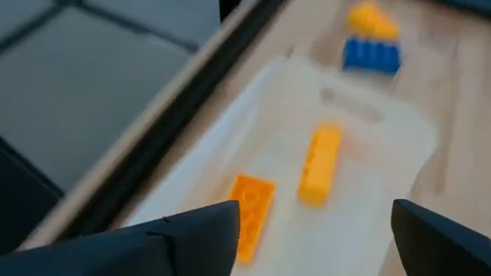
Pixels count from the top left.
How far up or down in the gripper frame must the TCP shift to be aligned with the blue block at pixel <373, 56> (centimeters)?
4.4 up
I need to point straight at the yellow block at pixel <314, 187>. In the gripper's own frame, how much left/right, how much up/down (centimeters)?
1.1 to the right, then 5.2 down
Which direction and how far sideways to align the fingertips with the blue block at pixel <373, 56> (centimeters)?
8.8 to the right
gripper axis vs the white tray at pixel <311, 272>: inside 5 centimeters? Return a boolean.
False
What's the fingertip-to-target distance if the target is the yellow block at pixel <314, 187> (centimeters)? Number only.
14.5
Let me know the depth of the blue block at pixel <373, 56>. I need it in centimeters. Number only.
36.7
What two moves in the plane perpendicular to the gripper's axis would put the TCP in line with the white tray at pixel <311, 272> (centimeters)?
0.8 to the right, then 10.8 down
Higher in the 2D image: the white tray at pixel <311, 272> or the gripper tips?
The gripper tips
